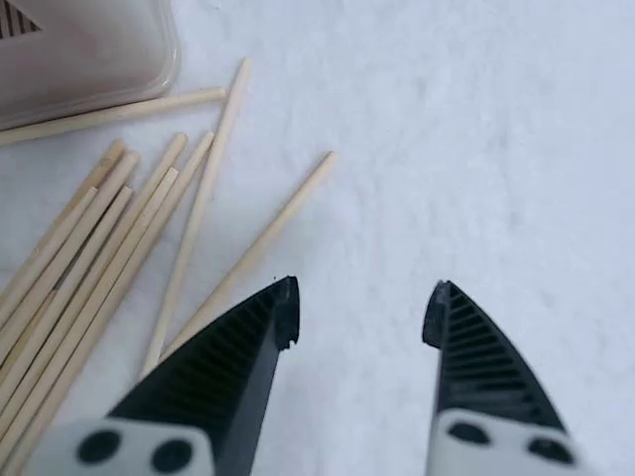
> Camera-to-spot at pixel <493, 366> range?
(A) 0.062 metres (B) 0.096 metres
(B) 0.096 metres
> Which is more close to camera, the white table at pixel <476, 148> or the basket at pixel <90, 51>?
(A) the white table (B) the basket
(B) the basket
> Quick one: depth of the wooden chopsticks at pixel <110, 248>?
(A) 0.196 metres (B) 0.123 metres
(A) 0.196 metres
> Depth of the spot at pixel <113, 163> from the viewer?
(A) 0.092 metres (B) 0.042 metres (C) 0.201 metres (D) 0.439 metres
(C) 0.201 metres
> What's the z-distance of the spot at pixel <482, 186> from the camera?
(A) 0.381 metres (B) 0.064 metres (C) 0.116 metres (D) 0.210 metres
(D) 0.210 metres
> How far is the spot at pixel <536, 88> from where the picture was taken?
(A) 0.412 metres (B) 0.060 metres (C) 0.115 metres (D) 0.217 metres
(D) 0.217 metres
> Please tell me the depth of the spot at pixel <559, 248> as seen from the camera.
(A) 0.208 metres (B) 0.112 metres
(A) 0.208 metres
